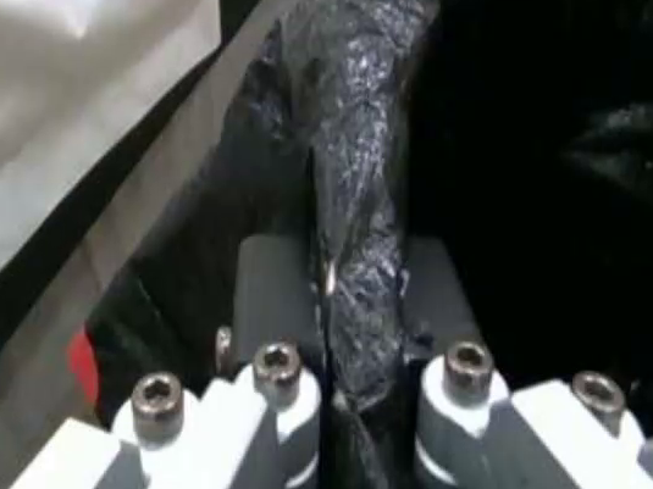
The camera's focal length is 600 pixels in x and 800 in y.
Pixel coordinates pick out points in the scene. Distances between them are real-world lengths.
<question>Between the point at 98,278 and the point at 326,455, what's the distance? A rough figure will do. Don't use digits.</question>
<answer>Nineteen inches.</answer>
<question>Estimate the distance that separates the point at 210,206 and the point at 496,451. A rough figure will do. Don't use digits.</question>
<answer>Four inches.</answer>
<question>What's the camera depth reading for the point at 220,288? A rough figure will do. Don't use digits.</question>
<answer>Six inches.</answer>
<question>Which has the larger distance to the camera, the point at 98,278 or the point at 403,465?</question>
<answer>The point at 98,278.</answer>
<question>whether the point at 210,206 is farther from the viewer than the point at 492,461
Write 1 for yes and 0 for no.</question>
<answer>1</answer>
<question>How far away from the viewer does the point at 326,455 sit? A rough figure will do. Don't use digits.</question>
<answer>Four inches.</answer>
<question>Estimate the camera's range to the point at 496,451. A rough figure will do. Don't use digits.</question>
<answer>Three inches.</answer>
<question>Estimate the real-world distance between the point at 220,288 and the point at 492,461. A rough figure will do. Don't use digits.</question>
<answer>Four inches.</answer>
